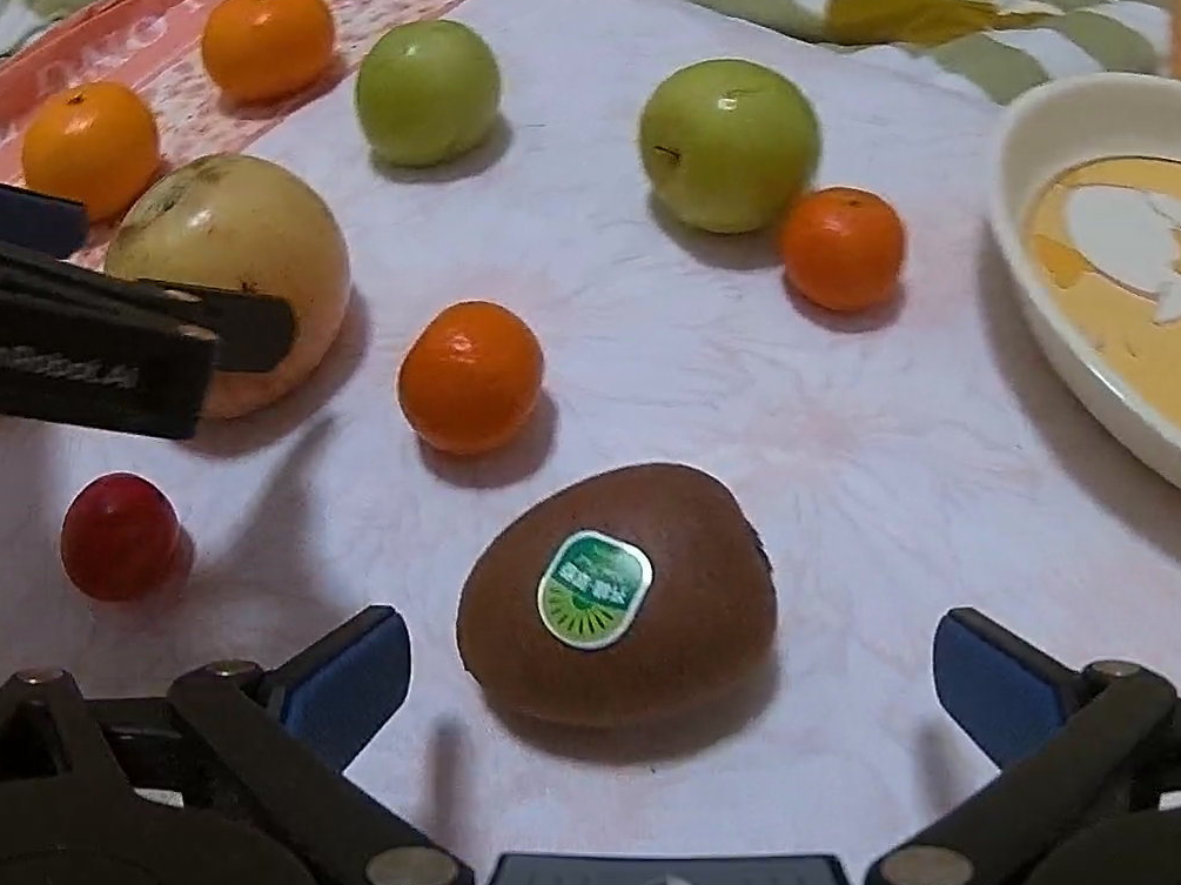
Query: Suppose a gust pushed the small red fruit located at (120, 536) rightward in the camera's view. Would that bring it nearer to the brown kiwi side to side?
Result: yes
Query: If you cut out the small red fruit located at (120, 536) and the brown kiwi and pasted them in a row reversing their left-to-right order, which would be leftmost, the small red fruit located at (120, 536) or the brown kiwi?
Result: the brown kiwi
